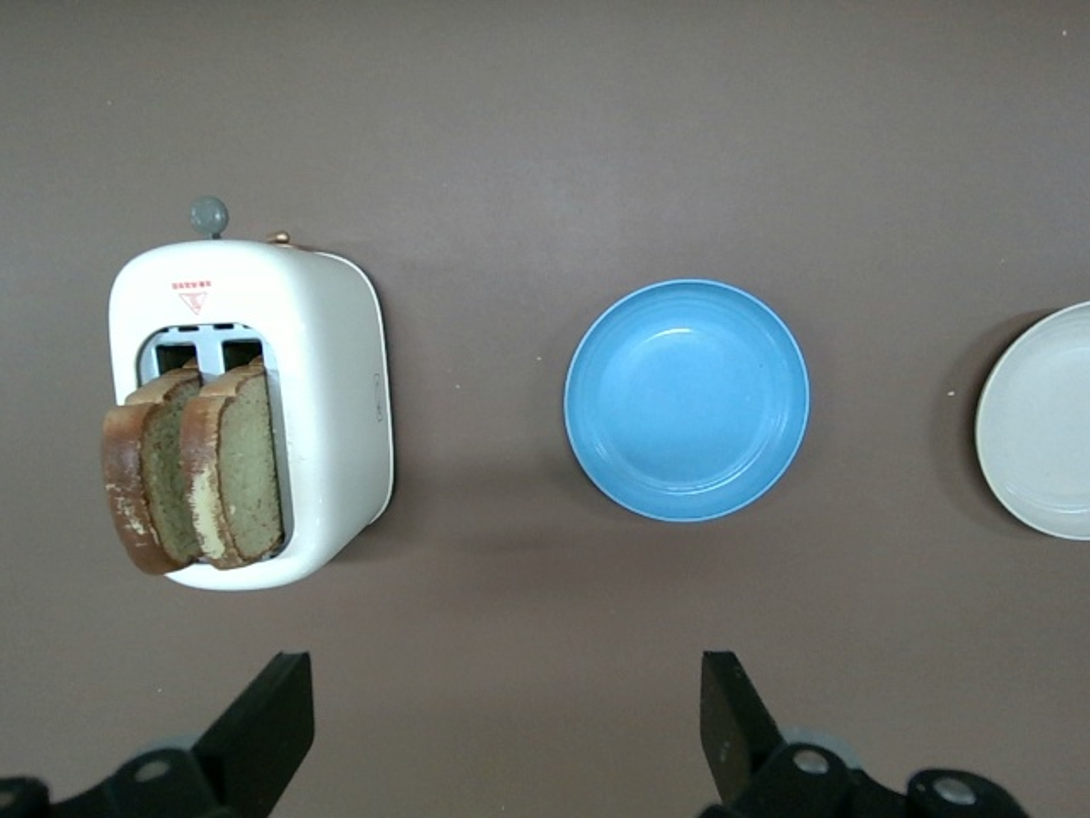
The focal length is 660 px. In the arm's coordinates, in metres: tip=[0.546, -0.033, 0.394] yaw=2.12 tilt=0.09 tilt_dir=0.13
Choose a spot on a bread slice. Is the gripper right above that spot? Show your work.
Bread slice: at (142, 467)
Going straight down, the gripper lands at: (556, 406)
Offset right in the image ≈ -0.209 m
Offset up in the image ≈ 0.009 m (measured in the arm's xy plane; from this camera angle, the point appears below the landing spot)
Image right, in the arm's axes = (cos(yaw), sin(yaw)) = (cos(2.12), sin(2.12)) = (-0.522, 0.853)
Image up, in the arm's axes = (-sin(yaw), cos(yaw)) = (-0.853, -0.522)
Move = offset right × image right + offset up × image up = -0.209 × (-0.522, 0.853) + 0.009 × (-0.853, -0.522) = (0.101, -0.183) m
New position = tip + move = (0.546, -0.033) + (0.101, -0.183) = (0.647, -0.216) m
Distance to move = √(0.101² + (-0.183)²) = 0.209 m
Lined up (within 0.02 m)? 0.209 ≥ 0.02, so no
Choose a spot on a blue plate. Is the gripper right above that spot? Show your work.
Blue plate: at (687, 392)
Going straight down, the gripper lands at: (556, 406)
Offset right in the image ≈ 0.109 m
Offset up in the image ≈ 0.010 m
Image right, in the arm's axes = (cos(yaw), sin(yaw)) = (cos(2.12), sin(2.12)) = (-0.522, 0.853)
Image up, in the arm's axes = (-sin(yaw), cos(yaw)) = (-0.853, -0.522)
Move = offset right × image right + offset up × image up = 0.109 × (-0.522, 0.853) + 0.010 × (-0.853, -0.522) = (-0.065, 0.088) m
New position = tip + move = (0.546, -0.033) + (-0.065, 0.088) = (0.481, 0.055) m
Distance to move = √((-0.065)² + 0.088²) = 0.109 m
Lined up (within 0.02 m)? 0.109 ≥ 0.02, so no
